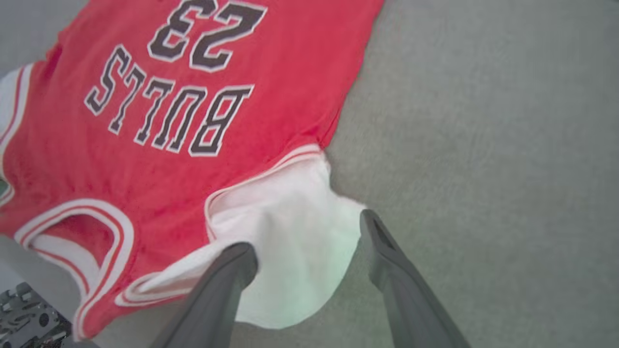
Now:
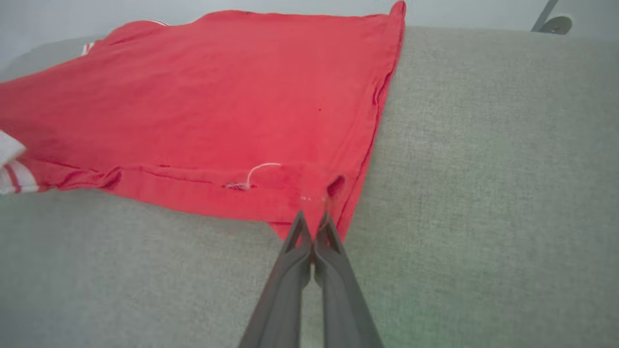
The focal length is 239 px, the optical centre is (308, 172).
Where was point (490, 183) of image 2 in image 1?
[542, 146]
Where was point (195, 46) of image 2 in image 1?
out of view
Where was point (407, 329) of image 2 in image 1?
[445, 251]
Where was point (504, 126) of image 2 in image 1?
[567, 98]
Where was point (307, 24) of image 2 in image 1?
out of view
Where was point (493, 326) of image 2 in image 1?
[518, 260]
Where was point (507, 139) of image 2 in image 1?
[567, 110]
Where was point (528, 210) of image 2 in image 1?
[570, 175]
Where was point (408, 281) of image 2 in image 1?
[453, 214]
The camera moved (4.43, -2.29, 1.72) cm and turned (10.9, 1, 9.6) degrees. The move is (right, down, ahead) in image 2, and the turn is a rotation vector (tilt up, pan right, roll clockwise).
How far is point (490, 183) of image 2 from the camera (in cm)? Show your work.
In image 1: (542, 146)
Lens distortion: too large to triangulate
Depth ≈ 16.2 cm
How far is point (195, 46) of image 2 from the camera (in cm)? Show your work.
In image 1: out of view, so can't triangulate
Depth ≈ 28.5 cm
